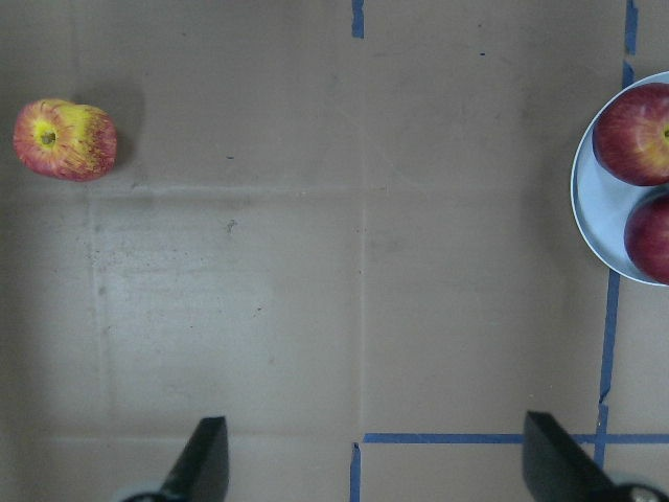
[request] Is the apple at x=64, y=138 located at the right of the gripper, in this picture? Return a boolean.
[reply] False
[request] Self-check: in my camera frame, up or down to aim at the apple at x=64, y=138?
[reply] Up.
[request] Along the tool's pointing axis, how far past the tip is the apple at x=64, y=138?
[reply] 0.224 m.
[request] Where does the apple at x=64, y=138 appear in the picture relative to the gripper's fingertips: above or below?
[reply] Above.
